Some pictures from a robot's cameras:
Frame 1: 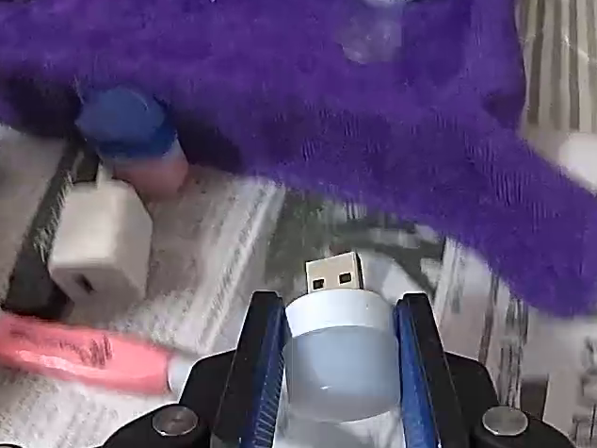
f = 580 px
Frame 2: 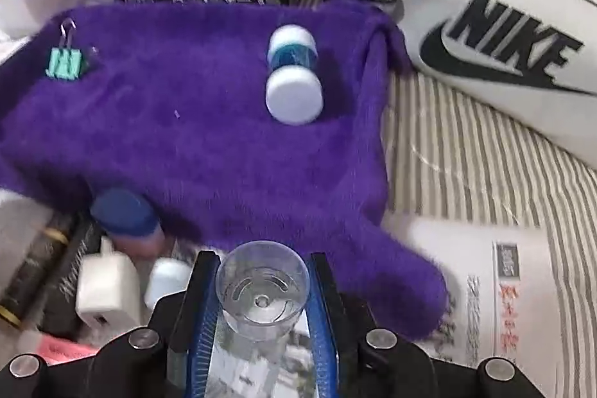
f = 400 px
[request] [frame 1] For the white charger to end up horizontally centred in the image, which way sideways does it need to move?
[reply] right
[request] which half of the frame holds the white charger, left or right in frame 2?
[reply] left
